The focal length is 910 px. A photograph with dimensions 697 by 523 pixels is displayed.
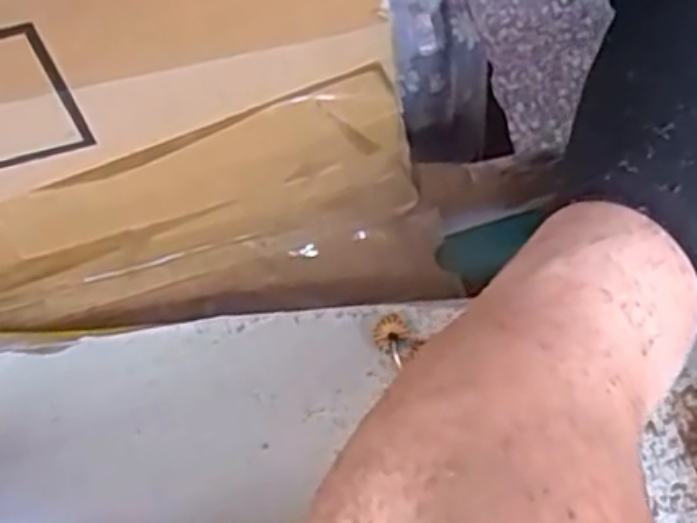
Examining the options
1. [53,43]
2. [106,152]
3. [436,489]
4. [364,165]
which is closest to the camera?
[436,489]

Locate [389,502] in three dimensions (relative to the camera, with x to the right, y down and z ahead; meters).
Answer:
(0.008, 0.046, 0.174)

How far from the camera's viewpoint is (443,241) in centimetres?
33.9

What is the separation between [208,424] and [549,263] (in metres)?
0.159

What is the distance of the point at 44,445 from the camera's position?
32.2cm

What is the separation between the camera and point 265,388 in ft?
1.071

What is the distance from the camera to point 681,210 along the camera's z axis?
221 millimetres

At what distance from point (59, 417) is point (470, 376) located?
7.52 inches

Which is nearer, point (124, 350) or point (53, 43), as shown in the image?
point (53, 43)

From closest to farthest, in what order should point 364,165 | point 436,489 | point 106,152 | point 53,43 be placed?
point 436,489 < point 53,43 < point 106,152 < point 364,165

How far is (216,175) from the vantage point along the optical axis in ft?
1.003

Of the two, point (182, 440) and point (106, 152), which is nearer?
point (106, 152)

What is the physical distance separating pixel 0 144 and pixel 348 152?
10.8cm

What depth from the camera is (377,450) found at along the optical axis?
181 millimetres

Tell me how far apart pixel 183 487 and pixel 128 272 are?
79mm

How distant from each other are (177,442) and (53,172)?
0.102 meters

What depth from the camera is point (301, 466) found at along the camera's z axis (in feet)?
1.041

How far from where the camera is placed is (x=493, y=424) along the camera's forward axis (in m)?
0.173

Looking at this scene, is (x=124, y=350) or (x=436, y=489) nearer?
(x=436, y=489)

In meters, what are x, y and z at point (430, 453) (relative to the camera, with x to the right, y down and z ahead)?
(0.016, 0.037, 0.174)

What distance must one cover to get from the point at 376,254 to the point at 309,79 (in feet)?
0.280

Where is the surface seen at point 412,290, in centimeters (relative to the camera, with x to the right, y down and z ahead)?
(2.4, 1.1, 33.8)

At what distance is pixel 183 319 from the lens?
0.336m
